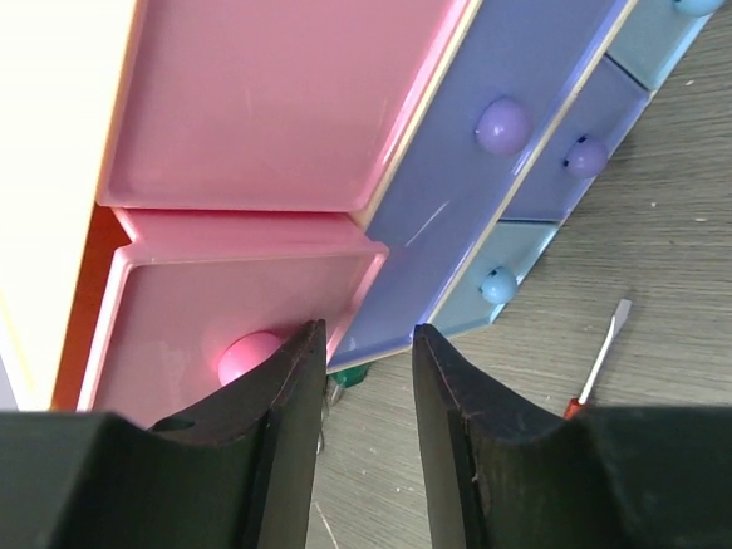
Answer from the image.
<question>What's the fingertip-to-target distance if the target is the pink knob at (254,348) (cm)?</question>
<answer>3.6 centimetres.</answer>
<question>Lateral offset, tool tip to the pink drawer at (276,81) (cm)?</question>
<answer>Left: 1.8 centimetres.</answer>
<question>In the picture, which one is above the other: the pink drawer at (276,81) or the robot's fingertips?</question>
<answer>The pink drawer at (276,81).</answer>
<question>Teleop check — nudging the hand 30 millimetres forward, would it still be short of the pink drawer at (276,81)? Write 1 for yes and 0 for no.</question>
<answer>0</answer>
